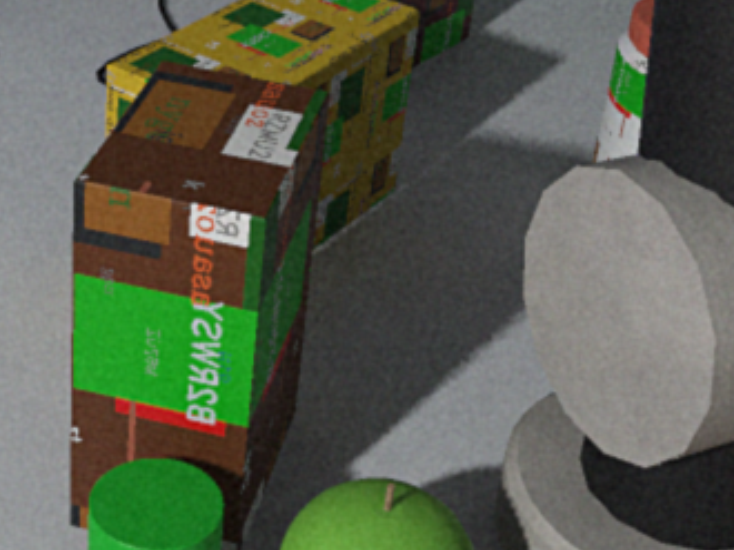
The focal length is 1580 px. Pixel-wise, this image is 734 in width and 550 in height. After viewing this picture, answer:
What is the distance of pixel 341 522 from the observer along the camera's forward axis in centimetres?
52.7

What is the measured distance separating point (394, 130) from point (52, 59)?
23.1 cm

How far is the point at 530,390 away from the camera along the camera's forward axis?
2.291ft

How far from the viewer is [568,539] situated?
1.875 feet

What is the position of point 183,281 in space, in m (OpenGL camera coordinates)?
(-0.061, -0.002, -0.524)

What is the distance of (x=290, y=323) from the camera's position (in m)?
0.601

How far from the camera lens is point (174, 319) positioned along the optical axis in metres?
0.533

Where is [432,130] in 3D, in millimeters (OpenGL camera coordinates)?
(37, 81, -885)

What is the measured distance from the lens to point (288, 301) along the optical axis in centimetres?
58.4

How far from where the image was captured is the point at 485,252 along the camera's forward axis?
78.6 cm

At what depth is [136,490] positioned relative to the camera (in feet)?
1.760

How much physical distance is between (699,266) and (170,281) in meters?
0.171

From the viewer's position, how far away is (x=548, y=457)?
1.994ft

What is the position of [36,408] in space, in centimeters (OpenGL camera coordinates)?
(-13.6, -5.5, -65.0)
